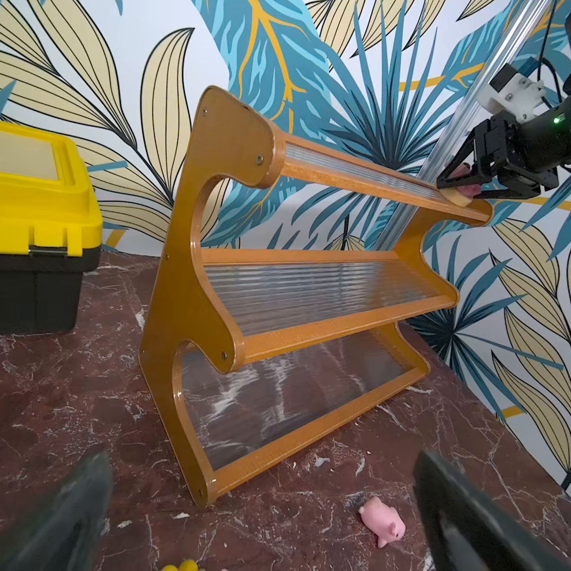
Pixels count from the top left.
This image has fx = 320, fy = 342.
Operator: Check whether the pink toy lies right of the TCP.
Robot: Yes
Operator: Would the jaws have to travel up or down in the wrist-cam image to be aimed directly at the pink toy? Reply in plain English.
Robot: From the wrist cam's viewpoint, getting the tool on the pink toy means going down.
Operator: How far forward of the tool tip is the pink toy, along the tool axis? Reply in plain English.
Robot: Moving straight along its axis, the tool tip reaches the level of the pink toy after 0.143 meters.
